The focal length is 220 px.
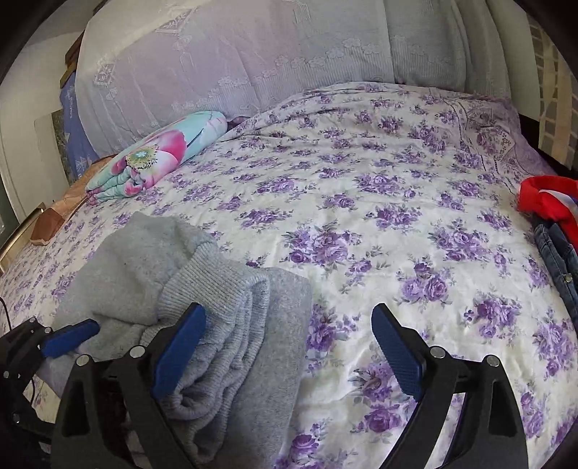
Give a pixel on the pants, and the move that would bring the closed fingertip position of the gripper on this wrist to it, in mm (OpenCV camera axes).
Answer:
[126,274], offset (-106, -18, -15)

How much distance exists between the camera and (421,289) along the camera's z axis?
0.159m

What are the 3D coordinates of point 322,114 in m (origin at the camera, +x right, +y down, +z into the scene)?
(0.083, -0.347, 0.508)

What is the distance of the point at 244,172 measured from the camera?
0.436 meters

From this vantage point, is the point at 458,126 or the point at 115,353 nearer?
the point at 115,353

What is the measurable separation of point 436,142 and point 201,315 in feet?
1.802

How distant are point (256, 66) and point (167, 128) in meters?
0.348

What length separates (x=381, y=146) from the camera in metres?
0.425

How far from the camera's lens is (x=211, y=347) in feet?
0.321

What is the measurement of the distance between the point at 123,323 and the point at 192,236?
2.88 inches

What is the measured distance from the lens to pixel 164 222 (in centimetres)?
14.7

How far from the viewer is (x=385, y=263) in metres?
0.189

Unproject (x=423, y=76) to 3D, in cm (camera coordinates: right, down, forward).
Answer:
(38.5, -49.2, 41.5)

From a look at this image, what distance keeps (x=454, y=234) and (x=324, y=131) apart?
43.2 cm

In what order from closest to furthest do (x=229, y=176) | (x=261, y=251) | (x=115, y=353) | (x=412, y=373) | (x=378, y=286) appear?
(x=412, y=373), (x=115, y=353), (x=378, y=286), (x=261, y=251), (x=229, y=176)

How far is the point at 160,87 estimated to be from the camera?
0.598 metres

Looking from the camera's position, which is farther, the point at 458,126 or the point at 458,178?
the point at 458,126

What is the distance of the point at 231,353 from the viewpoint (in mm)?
102
